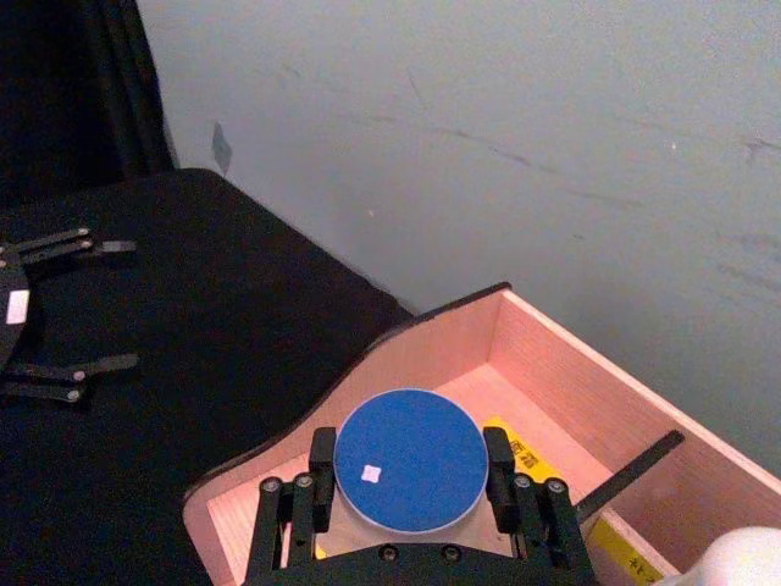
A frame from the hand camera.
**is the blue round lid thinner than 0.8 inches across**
No

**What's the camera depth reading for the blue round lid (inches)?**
About 5.7 inches

